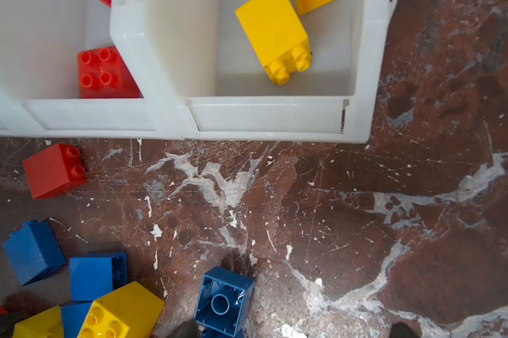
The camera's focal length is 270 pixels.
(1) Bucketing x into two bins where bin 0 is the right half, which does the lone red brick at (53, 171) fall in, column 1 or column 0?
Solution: column 1
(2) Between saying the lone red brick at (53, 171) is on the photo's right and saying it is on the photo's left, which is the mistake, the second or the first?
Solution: the first
